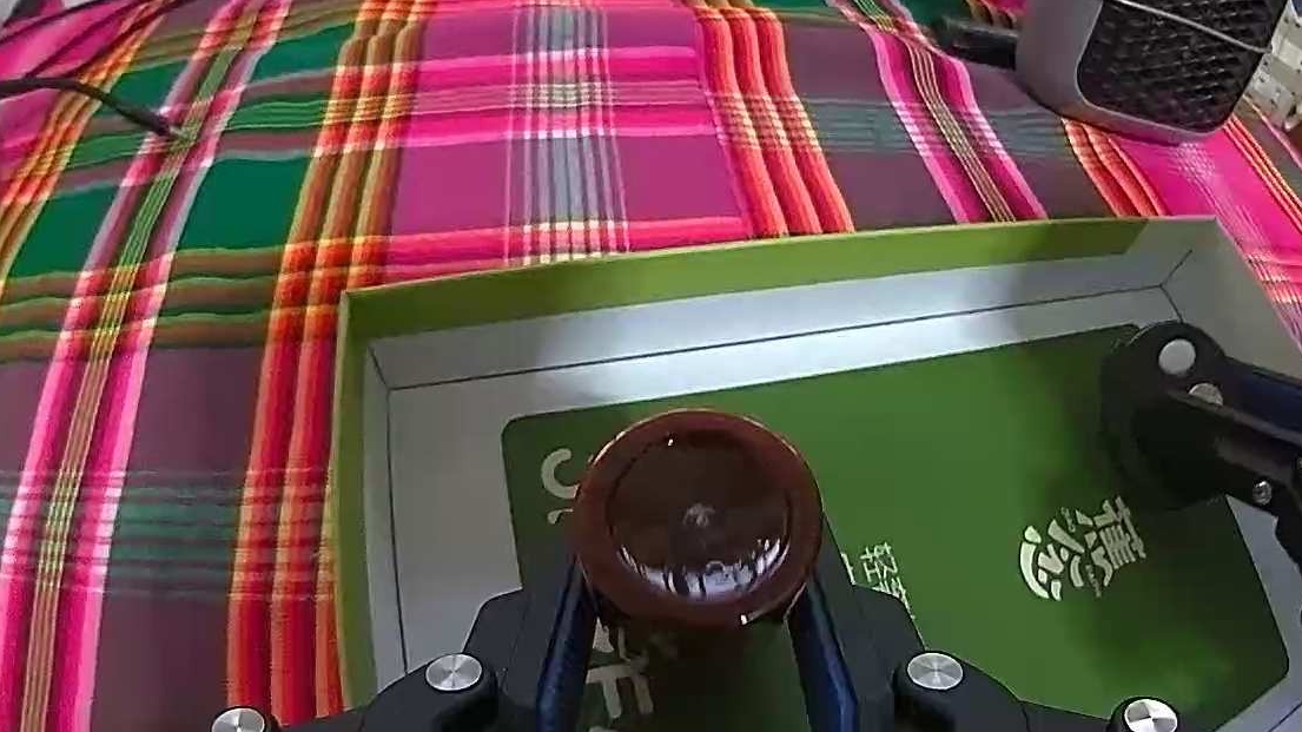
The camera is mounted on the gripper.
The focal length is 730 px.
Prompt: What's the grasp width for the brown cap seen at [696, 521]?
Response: 3.2 centimeters

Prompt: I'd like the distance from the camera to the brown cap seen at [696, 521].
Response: 9.1 centimeters

